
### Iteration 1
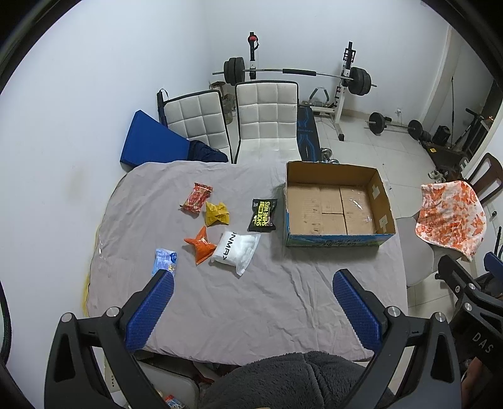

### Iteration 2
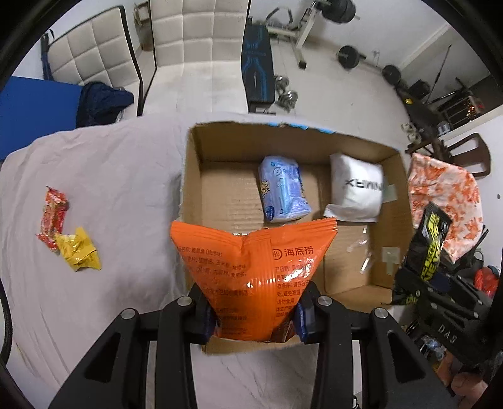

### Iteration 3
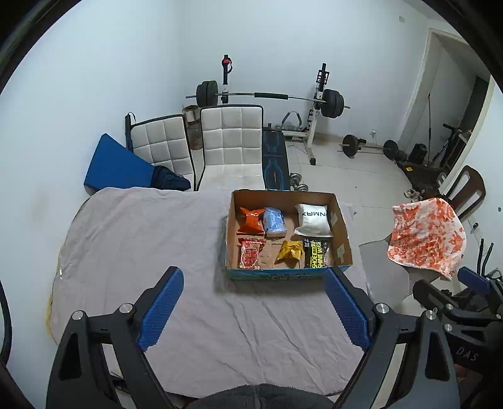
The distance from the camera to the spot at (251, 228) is 60.2 cm.
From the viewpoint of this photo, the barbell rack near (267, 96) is 165.6 cm away.
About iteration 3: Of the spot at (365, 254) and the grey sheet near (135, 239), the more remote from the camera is the spot at (365, 254).
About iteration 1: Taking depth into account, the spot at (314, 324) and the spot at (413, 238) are 87.8 cm apart.
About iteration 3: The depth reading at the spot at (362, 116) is 203.9 cm.
